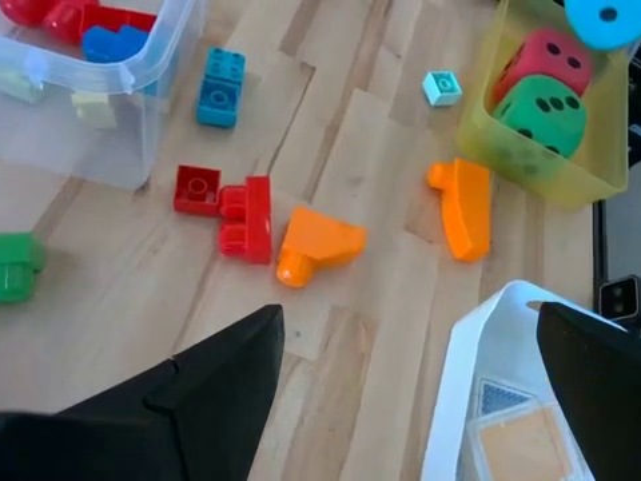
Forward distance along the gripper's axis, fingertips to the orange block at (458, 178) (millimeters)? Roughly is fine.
319 mm.

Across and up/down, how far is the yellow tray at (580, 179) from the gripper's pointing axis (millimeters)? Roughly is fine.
To line the gripper up with the yellow tray at (580, 179) in its own frame, it should move 198 mm right and 32 mm down.

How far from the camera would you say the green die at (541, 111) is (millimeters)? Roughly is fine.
I'd say 427 mm.

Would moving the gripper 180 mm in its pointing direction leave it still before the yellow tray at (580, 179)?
yes

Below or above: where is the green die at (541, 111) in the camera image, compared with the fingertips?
The green die at (541, 111) appears above the fingertips in the camera image.

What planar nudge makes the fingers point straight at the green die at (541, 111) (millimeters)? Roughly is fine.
The move is 153 mm right and 34 mm up.

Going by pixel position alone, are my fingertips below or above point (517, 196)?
In the image, the fingertips are below point (517, 196).

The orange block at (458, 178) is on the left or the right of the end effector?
Right, I think.

